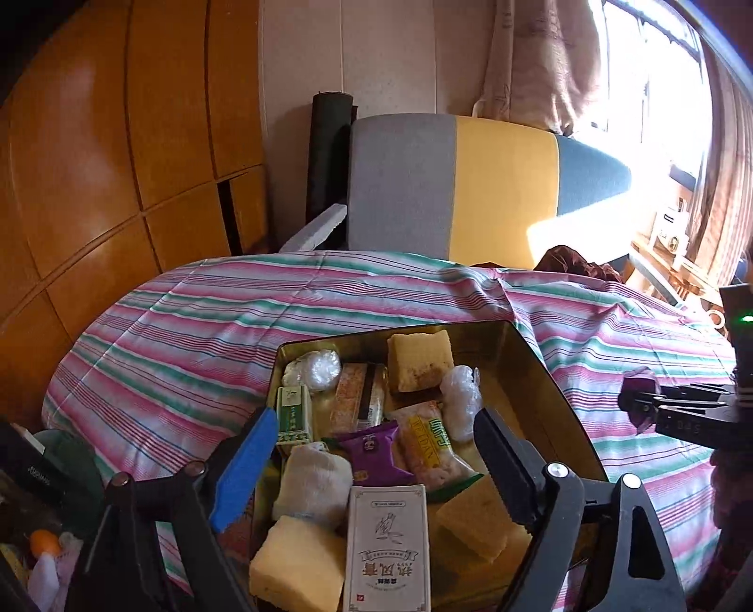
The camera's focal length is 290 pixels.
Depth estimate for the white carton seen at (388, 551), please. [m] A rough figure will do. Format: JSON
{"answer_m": 0.14}

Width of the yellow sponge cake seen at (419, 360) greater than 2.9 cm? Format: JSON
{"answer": true}

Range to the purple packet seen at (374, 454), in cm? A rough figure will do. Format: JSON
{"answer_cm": 22}

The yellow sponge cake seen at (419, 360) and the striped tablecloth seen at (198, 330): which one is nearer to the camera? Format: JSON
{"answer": "yellow sponge cake"}

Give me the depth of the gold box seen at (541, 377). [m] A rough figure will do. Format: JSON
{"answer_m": 0.26}

